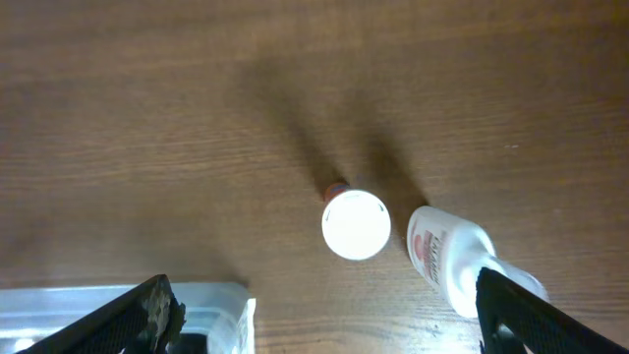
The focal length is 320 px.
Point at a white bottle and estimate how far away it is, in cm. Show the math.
Location: (450, 246)
Opposite edges: (444, 296), (492, 244)
Apparent span = sqrt((492 - 444)**2 + (296 - 244)**2) = 71 px
True span ~ 4.7 cm
Distance = focal length * true span / apparent span = 320 * 4.7 / 71 = 21.2 cm
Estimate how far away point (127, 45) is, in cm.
29.5
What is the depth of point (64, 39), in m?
0.296
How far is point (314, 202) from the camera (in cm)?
29.6
